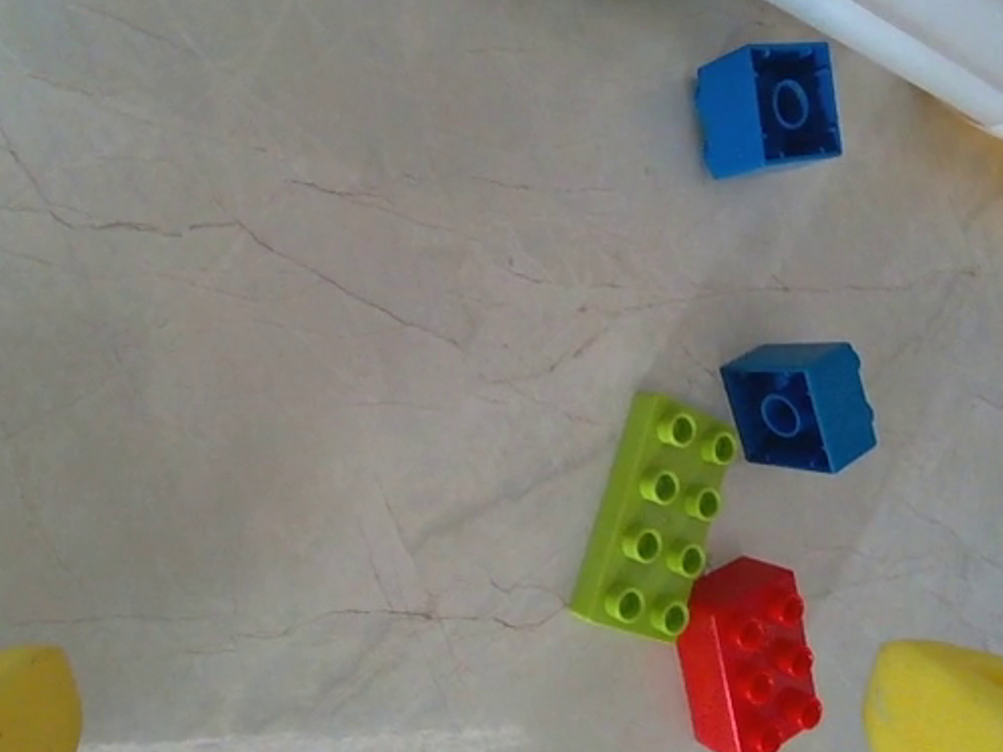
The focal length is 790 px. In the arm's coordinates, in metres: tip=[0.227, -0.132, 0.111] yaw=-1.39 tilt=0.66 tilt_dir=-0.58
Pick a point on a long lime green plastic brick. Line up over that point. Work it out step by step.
Long lime green plastic brick: at (656, 515)
Where the gripper would land: (266, 548)
Gap right in the image ≈ 0.102 m
Gap up in the image ≈ 0.001 m
Image right, in the arm's axes = (cos(yaw), sin(yaw)) = (cos(-1.39), sin(-1.39)) = (0.180, -0.984)
Image up, in the arm's axes = (-sin(yaw), cos(yaw)) = (0.984, 0.180)
Move = gap right × image right + gap up × image up = 0.102 × (0.180, -0.984) + 0.001 × (0.984, 0.180) = (0.019, -0.100) m
Goal = tip + move = (0.227, -0.132) + (0.019, -0.100) = (0.246, -0.232) m
Length of the move = √(0.019² + (-0.100)²) = 0.102 m
Lined up before the move (within 0.02 m)? 0.102 ≥ 0.02, so no
